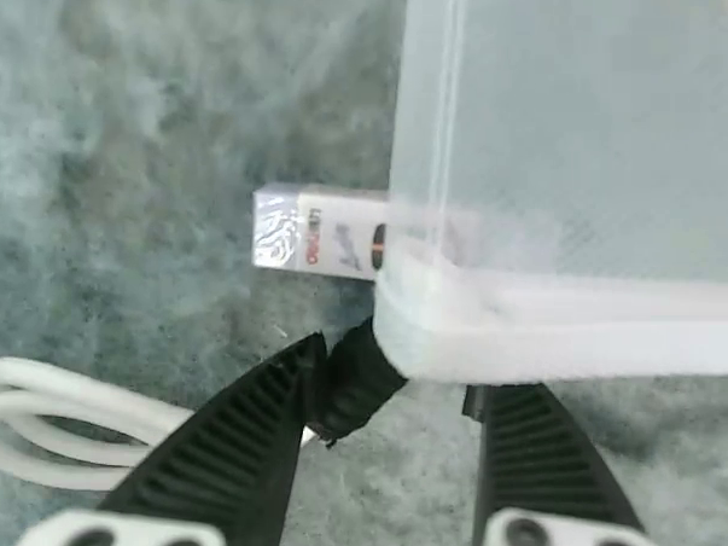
<question>Depth order question: does the spot at pixel (106, 94) come after the spot at pixel (597, 480) going away from the camera? Format: JSON</question>
<answer>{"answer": true}</answer>
<question>what is distance of the spot at pixel (548, 244) to the camera
Give it in millimeters. Format: JSON</question>
<answer>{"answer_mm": 122}</answer>
<question>What depth does the camera see the spot at pixel (377, 448) at? Give it in millimeters. Format: JSON</question>
<answer>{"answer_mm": 142}</answer>
<question>Depth to the spot at pixel (676, 93), please. Give it in millimeters. Format: JSON</question>
<answer>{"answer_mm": 108}</answer>
<question>By what amount is the spot at pixel (452, 486) deeper than the spot at pixel (625, 19)? Give it in millimeters. Format: JSON</question>
<answer>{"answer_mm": 40}</answer>
<question>Measure how far the spot at pixel (106, 94) and the spot at pixel (377, 448) are from each other. Give it in millimeters. Format: JSON</question>
<answer>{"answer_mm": 105}</answer>
<question>I need the actual distance from the spot at pixel (548, 244) to the spot at pixel (597, 480), not the on-screen one. Give it in millimeters. Format: JSON</question>
<answer>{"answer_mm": 52}</answer>
